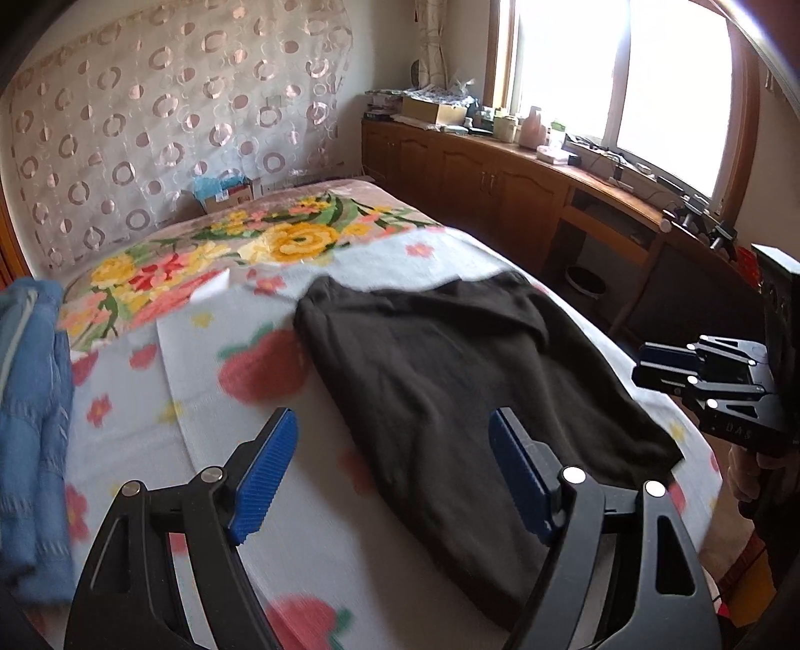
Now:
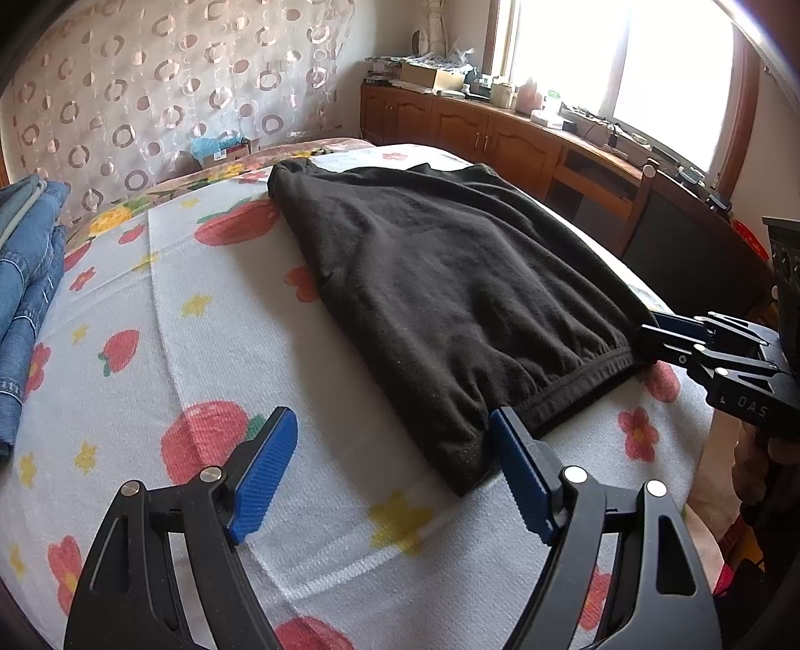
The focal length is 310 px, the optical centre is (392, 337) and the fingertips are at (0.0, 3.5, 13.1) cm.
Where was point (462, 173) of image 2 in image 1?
[490, 282]
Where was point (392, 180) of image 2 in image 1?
[426, 308]
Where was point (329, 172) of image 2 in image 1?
[356, 295]
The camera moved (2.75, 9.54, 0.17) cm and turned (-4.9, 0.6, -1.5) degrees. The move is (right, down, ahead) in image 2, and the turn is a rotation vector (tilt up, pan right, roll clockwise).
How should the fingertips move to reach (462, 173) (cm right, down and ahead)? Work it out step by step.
Same point in image 1: (490, 282)
Lens distortion: too large to triangulate
Estimated depth ≈ 28.1 cm
Right of the camera ≈ 7.2 cm
Down from the camera ≈ -16.8 cm
Offset = (right, down, depth) - fingertips = (7.2, -16.8, 28.1) - (0.0, 3.5, 13.1) = (7.2, -20.3, 15.0) cm
Between the fingers? no
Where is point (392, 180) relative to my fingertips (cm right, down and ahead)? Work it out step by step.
Same point in image 1: (426, 308)
Lens distortion: too large to triangulate
Estimated depth ≈ 24.4 cm
Right of the camera ≈ 0.0 cm
Down from the camera ≈ -13.6 cm
Offset = (right, down, depth) - fingertips = (0.0, -13.6, 24.4) - (0.0, 3.5, 13.1) = (0.0, -17.1, 11.3) cm
Between the fingers? no
